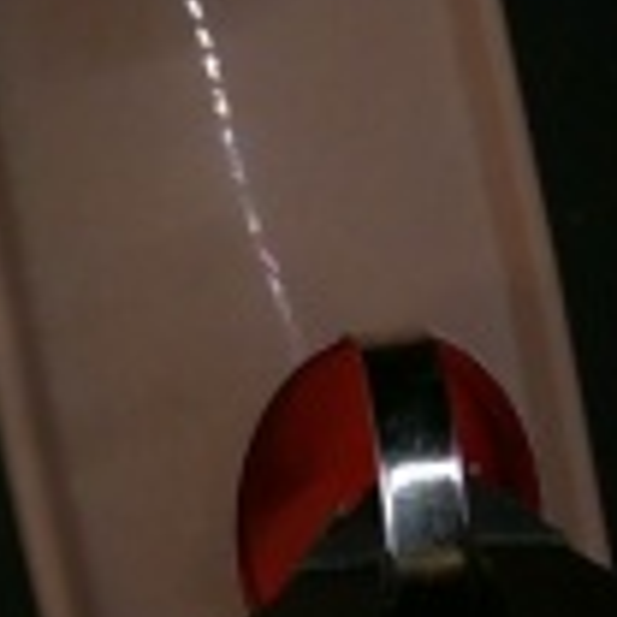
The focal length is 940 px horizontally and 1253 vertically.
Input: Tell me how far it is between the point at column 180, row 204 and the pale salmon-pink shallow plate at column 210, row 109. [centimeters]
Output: roughly 2.1 cm
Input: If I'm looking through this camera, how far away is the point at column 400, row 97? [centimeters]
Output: The depth is 26.7 cm.
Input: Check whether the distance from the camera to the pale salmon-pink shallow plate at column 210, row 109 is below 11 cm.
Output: no
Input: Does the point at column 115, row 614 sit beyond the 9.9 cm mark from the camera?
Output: yes
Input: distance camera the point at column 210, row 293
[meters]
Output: Somewhere near 0.248 m.
